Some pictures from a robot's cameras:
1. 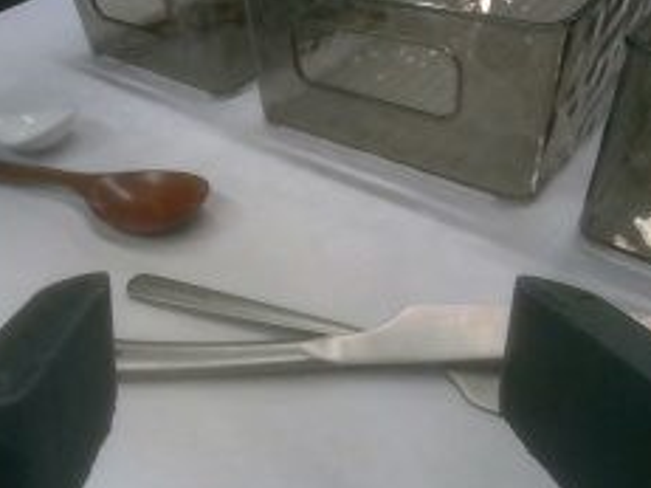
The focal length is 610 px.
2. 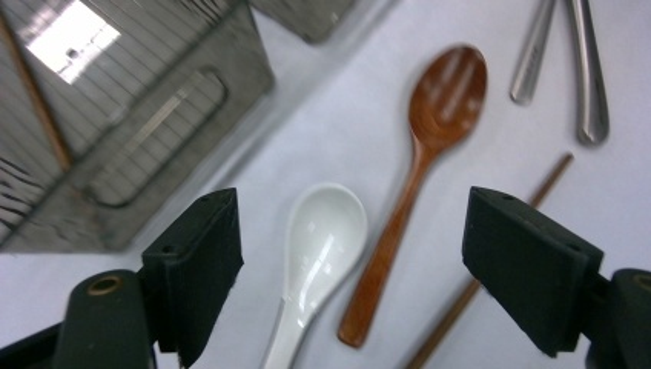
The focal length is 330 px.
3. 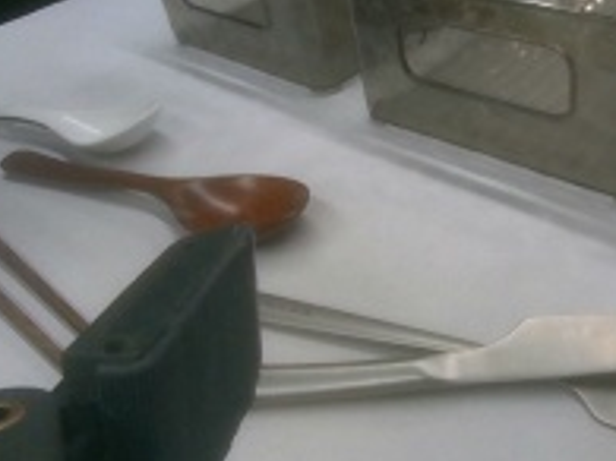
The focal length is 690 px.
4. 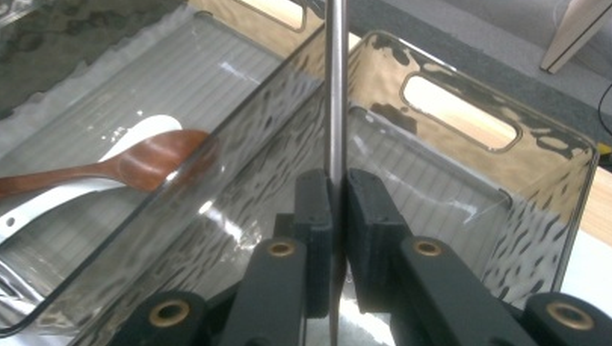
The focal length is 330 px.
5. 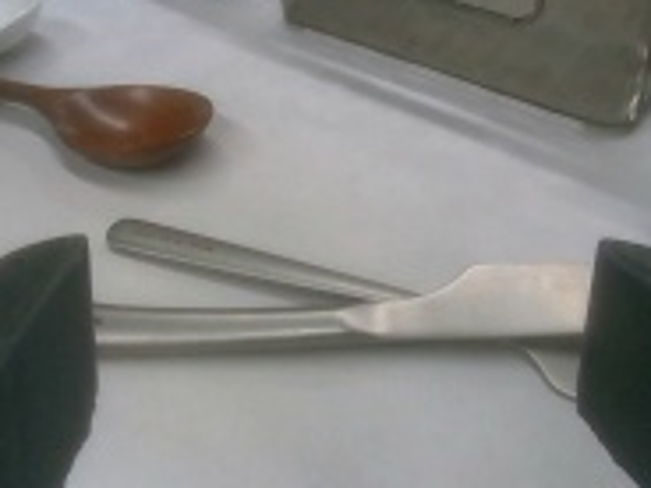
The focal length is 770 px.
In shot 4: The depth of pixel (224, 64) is 29.5 cm.
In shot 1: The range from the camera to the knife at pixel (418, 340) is 20.7 cm.
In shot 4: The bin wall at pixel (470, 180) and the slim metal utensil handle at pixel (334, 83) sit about 20.9 cm from each other.
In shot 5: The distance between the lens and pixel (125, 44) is 32.5 cm.
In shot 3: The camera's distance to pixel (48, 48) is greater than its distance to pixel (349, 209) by 20.2 cm.
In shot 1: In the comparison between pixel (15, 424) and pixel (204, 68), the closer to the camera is pixel (15, 424).
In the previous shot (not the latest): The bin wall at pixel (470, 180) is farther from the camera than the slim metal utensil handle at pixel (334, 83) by 16.7 cm.
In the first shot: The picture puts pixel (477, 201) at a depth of 27.2 cm.
